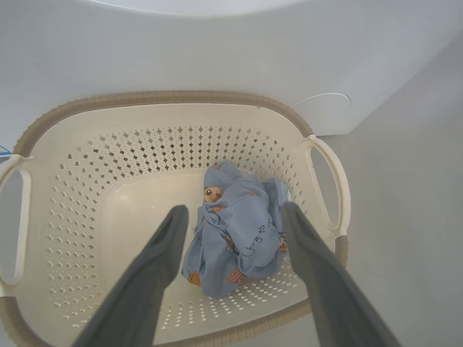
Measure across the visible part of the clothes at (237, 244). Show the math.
Physical span ≈ 14.6 cm
Endpoints: (224, 296), (255, 175)
Span in pixels = √((255 − 224)² + (296 − 175)²) = 125 px
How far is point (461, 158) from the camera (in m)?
0.506
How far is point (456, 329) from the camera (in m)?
0.334
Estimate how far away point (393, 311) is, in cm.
33.5
